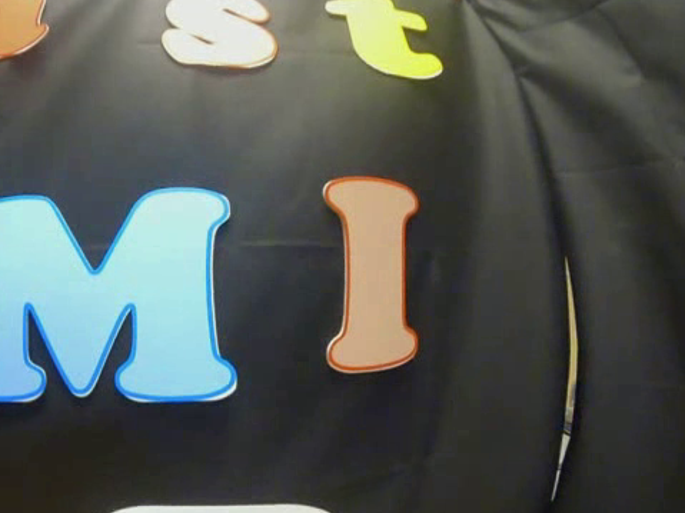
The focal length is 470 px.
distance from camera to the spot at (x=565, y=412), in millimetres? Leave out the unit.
662
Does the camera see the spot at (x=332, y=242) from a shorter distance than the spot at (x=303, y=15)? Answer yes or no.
Yes
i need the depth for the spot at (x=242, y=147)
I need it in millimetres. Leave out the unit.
616
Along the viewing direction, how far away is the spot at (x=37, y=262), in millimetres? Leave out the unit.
468
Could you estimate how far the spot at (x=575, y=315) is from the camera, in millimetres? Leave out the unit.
665
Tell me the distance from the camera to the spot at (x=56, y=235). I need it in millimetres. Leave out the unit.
485
